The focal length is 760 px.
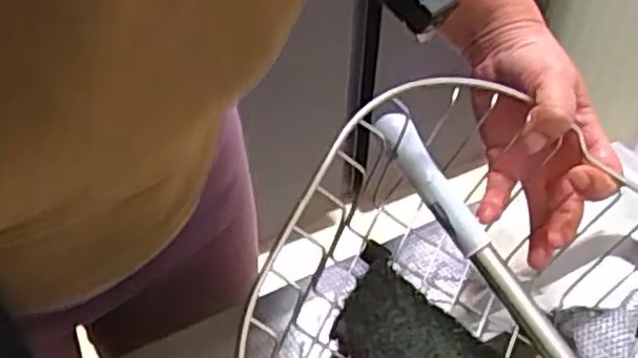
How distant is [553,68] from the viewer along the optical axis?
44.2cm

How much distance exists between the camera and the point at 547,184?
47.2 centimetres

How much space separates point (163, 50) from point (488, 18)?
25.6 centimetres

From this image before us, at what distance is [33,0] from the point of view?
0.764 ft

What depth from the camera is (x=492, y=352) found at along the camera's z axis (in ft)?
1.493

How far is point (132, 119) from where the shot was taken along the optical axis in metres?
0.311

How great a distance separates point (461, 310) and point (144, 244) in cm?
20.5

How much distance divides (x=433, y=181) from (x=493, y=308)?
99 millimetres

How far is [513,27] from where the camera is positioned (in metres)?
0.470

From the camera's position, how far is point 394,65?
143.3cm

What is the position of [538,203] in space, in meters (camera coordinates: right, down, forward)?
(0.139, 0.015, 0.477)

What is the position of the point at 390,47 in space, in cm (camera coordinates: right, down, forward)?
(13.4, -24.5, 143.9)

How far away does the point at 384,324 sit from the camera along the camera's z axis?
435 mm

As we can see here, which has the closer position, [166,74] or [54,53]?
[54,53]

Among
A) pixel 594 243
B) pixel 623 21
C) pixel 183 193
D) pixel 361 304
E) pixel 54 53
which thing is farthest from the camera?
pixel 623 21

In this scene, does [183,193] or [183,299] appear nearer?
[183,193]

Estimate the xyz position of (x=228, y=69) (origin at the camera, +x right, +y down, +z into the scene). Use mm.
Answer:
(-39, -47, 338)

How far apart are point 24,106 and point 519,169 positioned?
0.318 meters

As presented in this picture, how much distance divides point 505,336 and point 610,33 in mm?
1388

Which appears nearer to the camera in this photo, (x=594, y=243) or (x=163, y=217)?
(x=163, y=217)

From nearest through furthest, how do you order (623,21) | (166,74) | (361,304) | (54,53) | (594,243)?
(54,53), (166,74), (361,304), (594,243), (623,21)

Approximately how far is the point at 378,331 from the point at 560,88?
17.4 cm

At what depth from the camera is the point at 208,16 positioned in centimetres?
29.9
